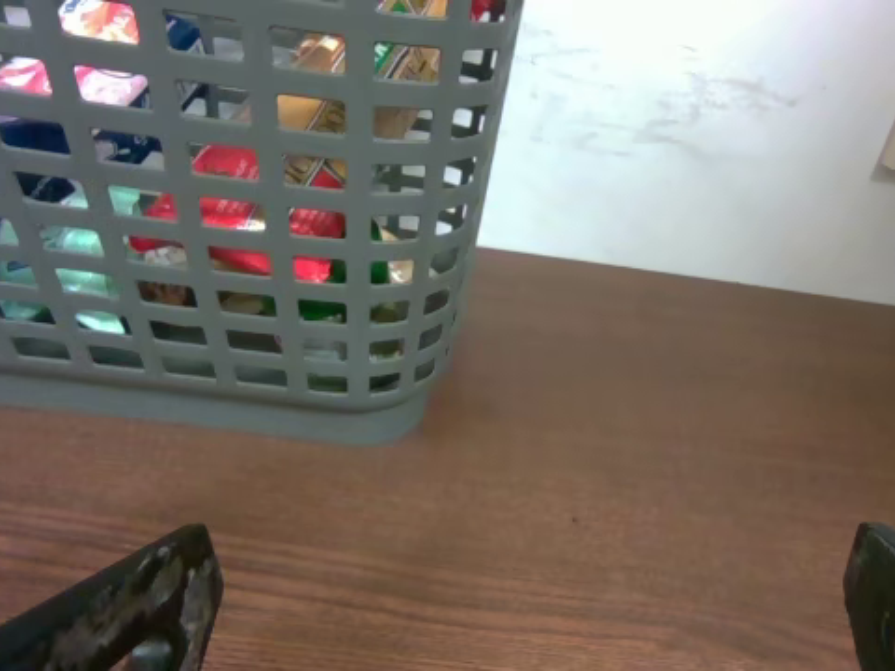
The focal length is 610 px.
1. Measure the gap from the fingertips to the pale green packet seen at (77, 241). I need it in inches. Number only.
11.0
